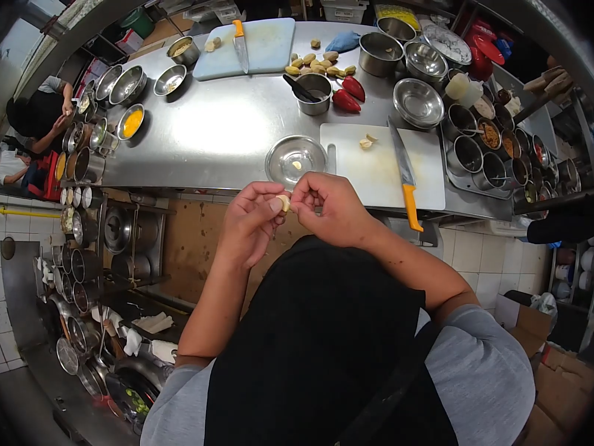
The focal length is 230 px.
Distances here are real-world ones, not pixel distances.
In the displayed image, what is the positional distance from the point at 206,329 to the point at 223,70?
0.847 meters

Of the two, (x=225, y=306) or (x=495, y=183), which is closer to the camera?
(x=225, y=306)

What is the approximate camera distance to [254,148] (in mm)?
692

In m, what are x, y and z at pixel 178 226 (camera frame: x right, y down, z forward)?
(-0.917, 0.026, 1.601)

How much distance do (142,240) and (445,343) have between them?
69.98 inches

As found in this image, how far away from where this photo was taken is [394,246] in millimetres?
328

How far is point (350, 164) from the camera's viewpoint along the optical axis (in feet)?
2.147

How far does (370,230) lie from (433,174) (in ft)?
1.537

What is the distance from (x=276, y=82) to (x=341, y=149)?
0.342 meters

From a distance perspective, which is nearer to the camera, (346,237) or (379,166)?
(346,237)

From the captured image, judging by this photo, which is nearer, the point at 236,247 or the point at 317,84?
the point at 236,247

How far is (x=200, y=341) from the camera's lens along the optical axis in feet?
1.108

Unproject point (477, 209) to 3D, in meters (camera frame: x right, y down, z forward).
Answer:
(0.632, -0.046, 0.613)

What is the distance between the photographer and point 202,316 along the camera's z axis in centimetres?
34.1

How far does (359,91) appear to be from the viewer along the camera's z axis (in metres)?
0.646

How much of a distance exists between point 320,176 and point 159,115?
0.837m

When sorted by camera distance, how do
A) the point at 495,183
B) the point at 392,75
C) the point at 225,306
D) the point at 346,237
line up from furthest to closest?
the point at 392,75 > the point at 495,183 > the point at 225,306 > the point at 346,237

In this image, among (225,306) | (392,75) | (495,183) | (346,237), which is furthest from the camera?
(392,75)

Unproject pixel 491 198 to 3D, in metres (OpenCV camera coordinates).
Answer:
(0.707, -0.088, 0.602)

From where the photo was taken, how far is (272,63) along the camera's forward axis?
26.39 inches

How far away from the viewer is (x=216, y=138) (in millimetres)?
711

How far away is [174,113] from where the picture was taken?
0.742 meters

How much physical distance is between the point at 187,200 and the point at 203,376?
5.504ft
